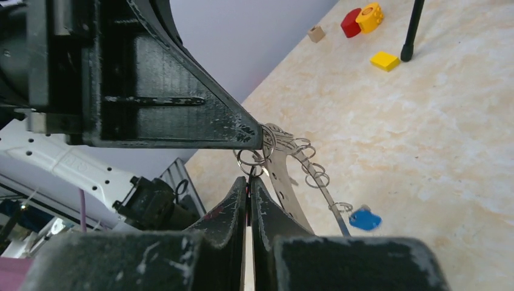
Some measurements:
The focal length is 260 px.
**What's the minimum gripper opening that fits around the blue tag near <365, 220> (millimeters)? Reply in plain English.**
A grasp on the blue tag near <365, 220> requires a jaw opening of about 30 mm.

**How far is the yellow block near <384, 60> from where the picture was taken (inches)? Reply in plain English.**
The depth of the yellow block near <384, 60> is 18.0 in.

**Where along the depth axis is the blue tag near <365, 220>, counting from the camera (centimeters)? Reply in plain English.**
The blue tag near <365, 220> has a depth from the camera of 31.4 cm.

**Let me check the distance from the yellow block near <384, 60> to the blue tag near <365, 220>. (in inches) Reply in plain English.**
The distance of the yellow block near <384, 60> from the blue tag near <365, 220> is about 11.6 in.

